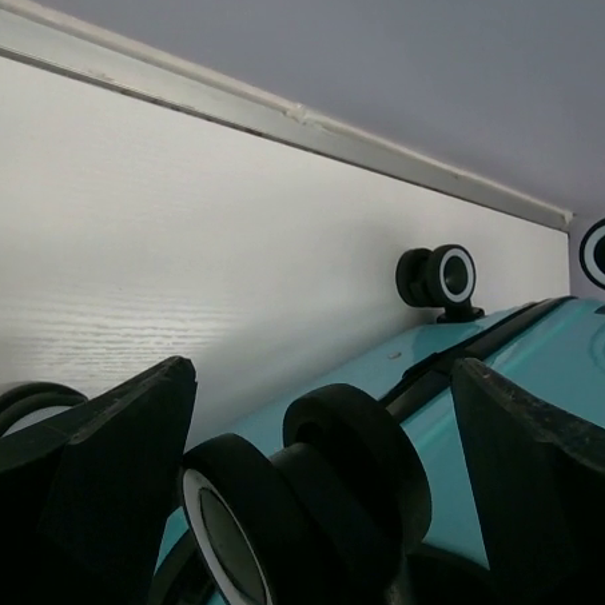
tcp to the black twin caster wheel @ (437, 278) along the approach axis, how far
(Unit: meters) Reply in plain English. The axial distance from the jaws to the black twin caster wheel @ (437, 278) is 0.213 meters.
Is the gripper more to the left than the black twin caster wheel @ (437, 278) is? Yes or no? yes
